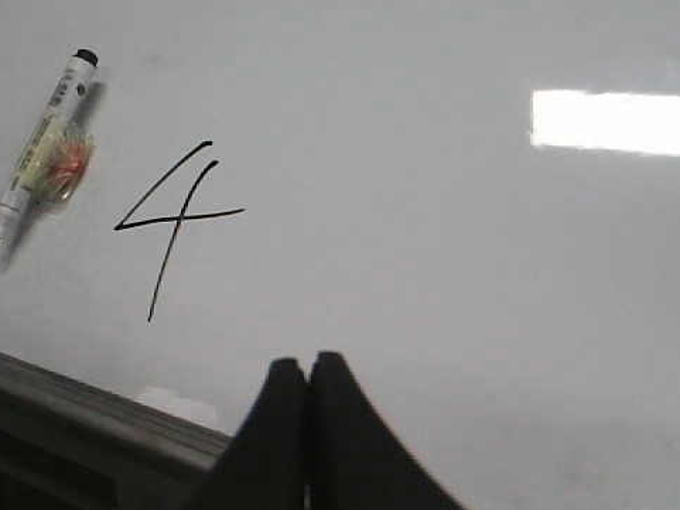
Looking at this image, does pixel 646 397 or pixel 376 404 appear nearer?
pixel 646 397

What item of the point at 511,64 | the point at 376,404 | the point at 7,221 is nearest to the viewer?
the point at 376,404

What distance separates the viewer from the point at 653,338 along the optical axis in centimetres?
28.5

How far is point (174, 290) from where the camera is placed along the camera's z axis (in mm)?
369

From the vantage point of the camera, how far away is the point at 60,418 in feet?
1.196

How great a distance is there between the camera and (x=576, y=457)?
28.1 cm

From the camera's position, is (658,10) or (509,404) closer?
(509,404)

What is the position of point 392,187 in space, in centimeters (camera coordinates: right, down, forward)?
(2.6, -3.4, 34.5)

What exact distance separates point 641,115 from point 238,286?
0.207 metres

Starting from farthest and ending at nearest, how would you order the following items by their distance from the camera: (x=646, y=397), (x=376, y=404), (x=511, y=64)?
(x=511, y=64) → (x=376, y=404) → (x=646, y=397)

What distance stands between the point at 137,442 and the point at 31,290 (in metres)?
0.124

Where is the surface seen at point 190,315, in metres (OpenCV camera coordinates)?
(-0.078, 0.032, 0.361)

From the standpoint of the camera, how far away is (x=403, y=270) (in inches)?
12.97

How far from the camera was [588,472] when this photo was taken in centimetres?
27.8

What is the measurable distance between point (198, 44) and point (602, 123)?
241 mm

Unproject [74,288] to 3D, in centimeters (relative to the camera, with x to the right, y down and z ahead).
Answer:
(-15.2, 1.9, 39.2)

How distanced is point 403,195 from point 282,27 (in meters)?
0.138

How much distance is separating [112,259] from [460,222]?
19.7cm

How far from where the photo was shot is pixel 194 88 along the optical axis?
16.16 inches

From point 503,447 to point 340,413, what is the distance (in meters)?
0.216

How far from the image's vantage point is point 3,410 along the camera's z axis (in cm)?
39.0

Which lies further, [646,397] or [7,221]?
[7,221]

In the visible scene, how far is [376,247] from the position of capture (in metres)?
0.338
